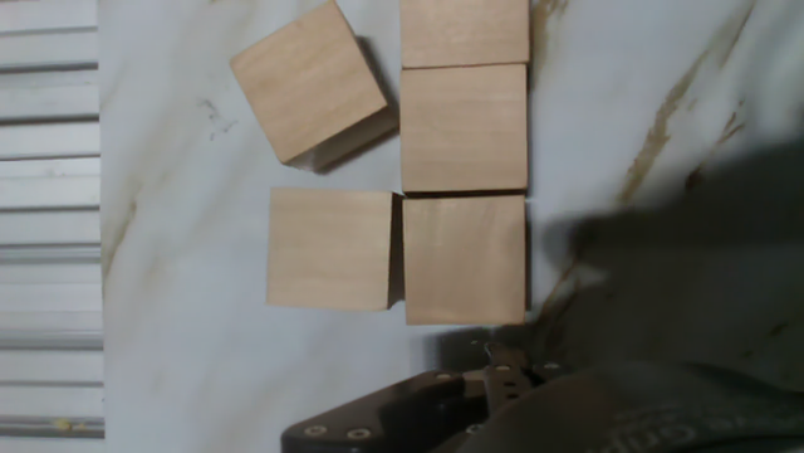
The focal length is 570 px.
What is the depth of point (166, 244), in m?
0.286
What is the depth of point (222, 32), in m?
0.283
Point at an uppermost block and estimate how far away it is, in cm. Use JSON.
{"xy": [459, 32], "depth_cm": 22.1}
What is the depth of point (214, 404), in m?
0.284
